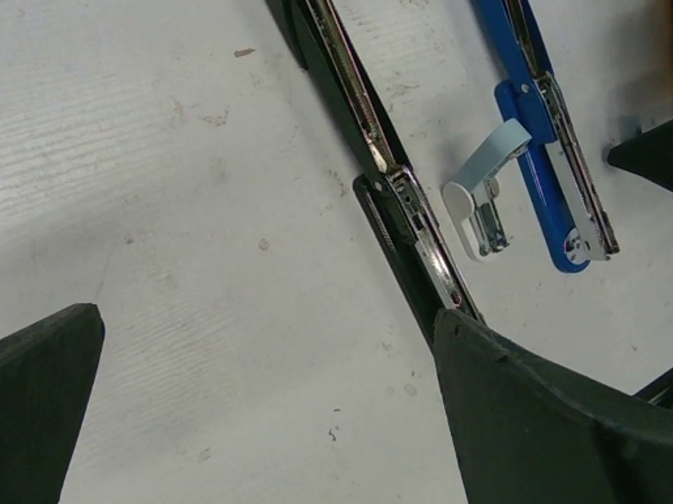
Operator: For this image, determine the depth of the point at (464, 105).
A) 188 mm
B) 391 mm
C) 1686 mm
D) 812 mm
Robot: B
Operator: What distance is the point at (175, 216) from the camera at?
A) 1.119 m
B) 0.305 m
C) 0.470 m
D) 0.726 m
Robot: B
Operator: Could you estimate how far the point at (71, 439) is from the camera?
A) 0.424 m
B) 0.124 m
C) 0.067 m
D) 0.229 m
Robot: B
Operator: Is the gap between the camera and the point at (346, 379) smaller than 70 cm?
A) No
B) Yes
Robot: B
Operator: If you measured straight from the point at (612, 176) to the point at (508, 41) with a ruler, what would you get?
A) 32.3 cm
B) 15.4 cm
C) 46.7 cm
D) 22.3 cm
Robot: B
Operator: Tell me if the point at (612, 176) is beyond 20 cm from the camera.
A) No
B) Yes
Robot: B
